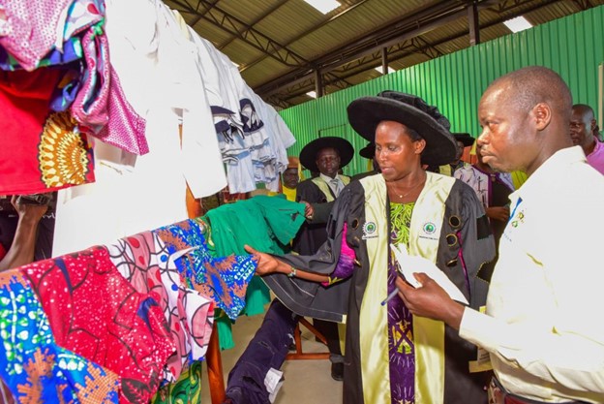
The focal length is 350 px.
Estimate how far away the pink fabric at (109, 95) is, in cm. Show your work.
Endpoints: (87, 30), (144, 154)
Actual size ≈ 24.7 cm
Apparent size = √((144 − 87)² + (154 − 30)²) = 136 px
Depth = focal length × actual size / apparent size = 350 × 24.7 / 136 = 63.6 cm
